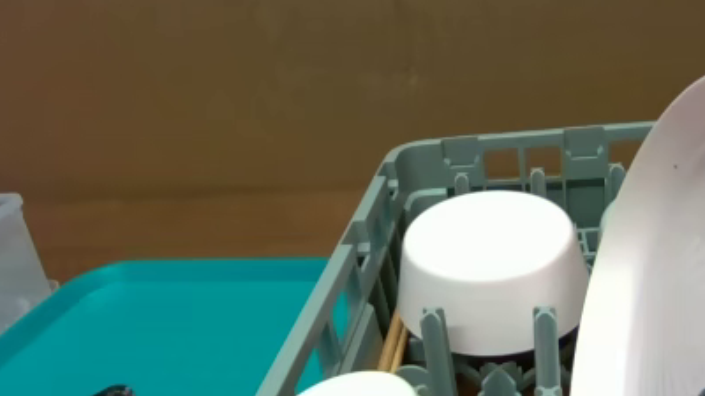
In terms of distance from the camera, does the surface at [593, 171] exceed the surface at [520, 250]? (Y/N) Y
Of the surface at [513, 395] and the surface at [589, 173], which is a longer way from the camera? Tell me briefly. The surface at [589, 173] is the more distant one.
Out of the surface at [237, 340] and the surface at [351, 143], which one is the farther away? Tell me briefly. The surface at [351, 143] lies farther out.
Please report the distance between the lens and the surface at [492, 32]. Tell me briefly. Roughly 54.8 cm.
